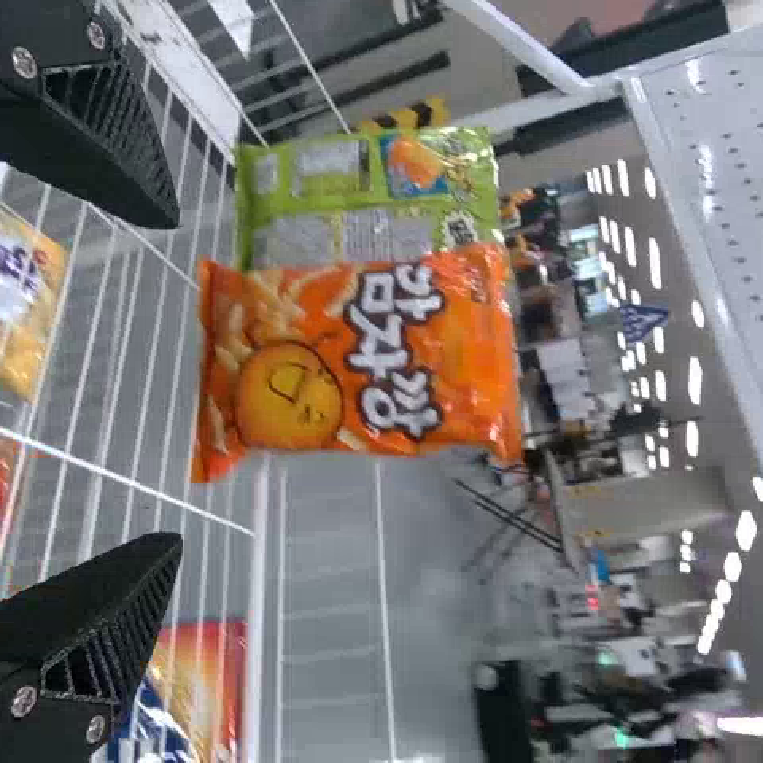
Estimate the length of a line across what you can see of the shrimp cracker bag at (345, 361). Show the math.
Real span ~ 21.5 cm
Endpoints: (203, 372), (512, 350)
Apparent span = sqrt((512 - 203)**2 + (372 - 350)**2) = 310 px
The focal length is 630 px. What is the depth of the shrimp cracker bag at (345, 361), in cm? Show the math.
Distance from the camera = focal length * real span / apparent span = 630 * 21.5 / 310 = 43.7 cm
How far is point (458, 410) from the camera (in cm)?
41.1
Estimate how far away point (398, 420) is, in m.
0.412
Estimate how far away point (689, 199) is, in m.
0.445
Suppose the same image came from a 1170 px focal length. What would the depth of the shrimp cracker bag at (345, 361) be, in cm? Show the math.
Distance from the camera = focal length * real span / apparent span = 1170 * 21.5 / 310 = 81.1 cm
